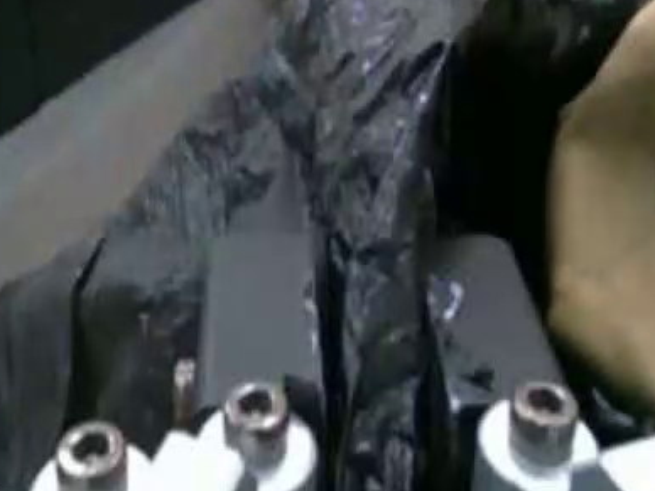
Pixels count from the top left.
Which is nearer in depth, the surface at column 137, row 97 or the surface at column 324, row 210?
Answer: the surface at column 324, row 210
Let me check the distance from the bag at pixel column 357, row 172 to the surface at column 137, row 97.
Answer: approx. 24.7 in
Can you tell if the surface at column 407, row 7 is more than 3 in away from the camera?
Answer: yes
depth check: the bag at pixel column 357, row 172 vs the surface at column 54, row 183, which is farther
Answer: the surface at column 54, row 183
